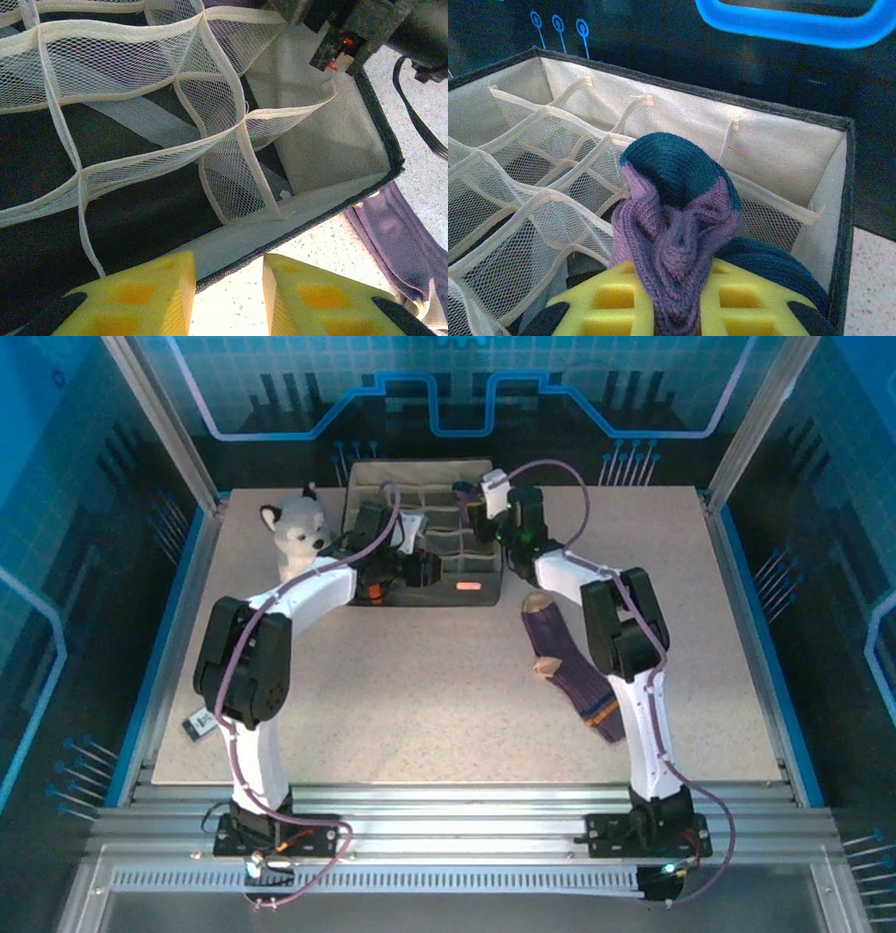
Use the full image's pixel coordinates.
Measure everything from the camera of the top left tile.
What distance separates the purple sock seen at [399, 241] from the camera?
The depth is 276mm.

Compute the lateral displacement of the purple sock seen at [399, 241] from the center of the fingertips.
From here, 175mm to the right.

